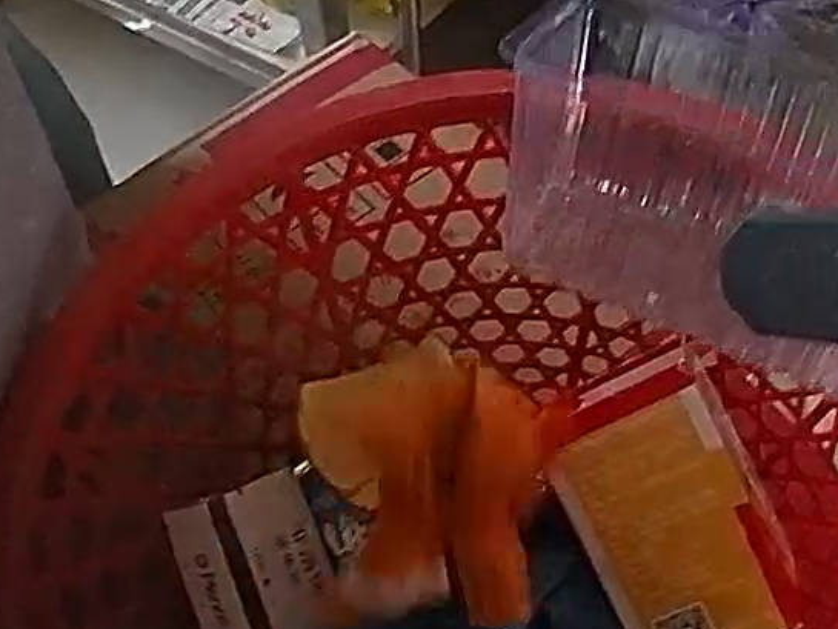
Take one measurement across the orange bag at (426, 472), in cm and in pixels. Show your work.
True size ≈ 7.5 cm
Opposite edges: (425, 606), (428, 338)
Apparent size = √((428 − 425)² + (606 − 338)²) = 268 px
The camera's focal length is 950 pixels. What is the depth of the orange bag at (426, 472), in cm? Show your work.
Distance = focal length × true size / apparent size = 950 × 7.5 / 268 = 26.6 cm
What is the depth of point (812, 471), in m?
0.250
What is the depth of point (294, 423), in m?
0.270
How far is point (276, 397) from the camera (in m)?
0.263
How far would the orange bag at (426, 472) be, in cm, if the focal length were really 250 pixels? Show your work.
Distance = focal length × true size / apparent size = 250 × 7.5 / 268 = 7.0 cm
